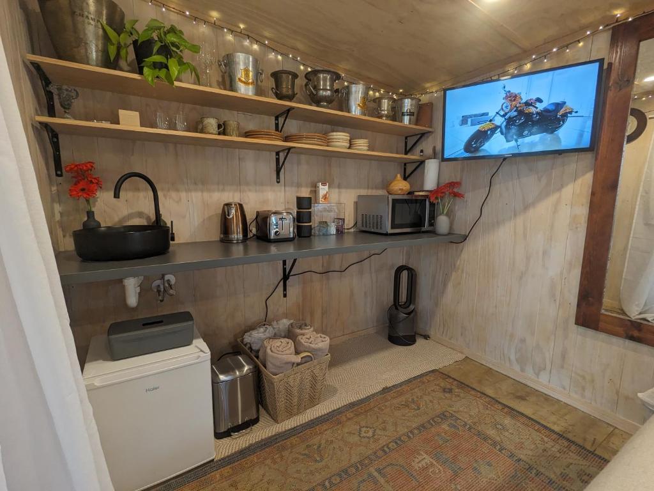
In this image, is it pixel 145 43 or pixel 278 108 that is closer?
pixel 145 43

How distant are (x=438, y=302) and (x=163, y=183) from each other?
219 centimetres

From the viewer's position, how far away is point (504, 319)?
7.16ft

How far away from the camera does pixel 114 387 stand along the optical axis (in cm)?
121

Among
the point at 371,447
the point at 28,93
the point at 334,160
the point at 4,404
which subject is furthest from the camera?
the point at 334,160

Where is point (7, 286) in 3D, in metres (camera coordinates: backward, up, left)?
(-0.61, -0.08, 0.62)

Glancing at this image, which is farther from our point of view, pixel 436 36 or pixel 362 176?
pixel 362 176

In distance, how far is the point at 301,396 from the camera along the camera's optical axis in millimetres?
1751

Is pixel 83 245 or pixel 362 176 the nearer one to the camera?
pixel 83 245

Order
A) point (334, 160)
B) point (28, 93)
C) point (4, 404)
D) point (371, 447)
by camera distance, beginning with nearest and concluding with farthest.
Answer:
point (4, 404) < point (28, 93) < point (371, 447) < point (334, 160)

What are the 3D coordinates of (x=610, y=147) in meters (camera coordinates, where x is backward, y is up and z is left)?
(-1.62, 0.50, -1.45)

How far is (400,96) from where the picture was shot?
257 cm

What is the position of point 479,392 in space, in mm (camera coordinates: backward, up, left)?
(-1980, -913, -953)

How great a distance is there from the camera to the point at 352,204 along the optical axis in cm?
249

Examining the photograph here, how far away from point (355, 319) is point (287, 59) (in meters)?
1.99

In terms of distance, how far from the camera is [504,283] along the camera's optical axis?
7.11 ft

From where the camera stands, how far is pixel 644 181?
1560 mm

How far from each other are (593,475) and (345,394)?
1.18 meters

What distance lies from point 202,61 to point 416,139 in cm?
170

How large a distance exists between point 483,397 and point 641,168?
148 centimetres

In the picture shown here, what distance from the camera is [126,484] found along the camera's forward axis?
4.21 feet

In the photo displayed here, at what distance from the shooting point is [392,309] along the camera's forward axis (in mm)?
2613

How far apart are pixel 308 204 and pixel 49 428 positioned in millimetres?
1568
